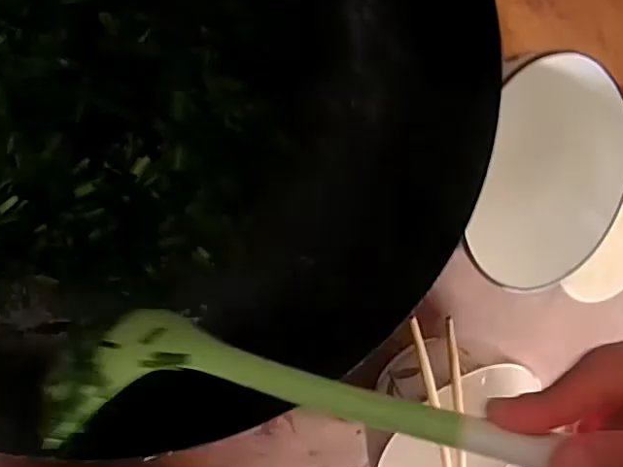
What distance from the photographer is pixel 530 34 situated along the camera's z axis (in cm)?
39.7

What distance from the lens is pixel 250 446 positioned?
0.456 metres

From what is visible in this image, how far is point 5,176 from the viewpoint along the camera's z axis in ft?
0.811

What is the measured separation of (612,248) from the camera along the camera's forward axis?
1.749 ft

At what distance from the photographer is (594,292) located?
548 millimetres

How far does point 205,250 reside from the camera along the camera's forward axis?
1.029 feet
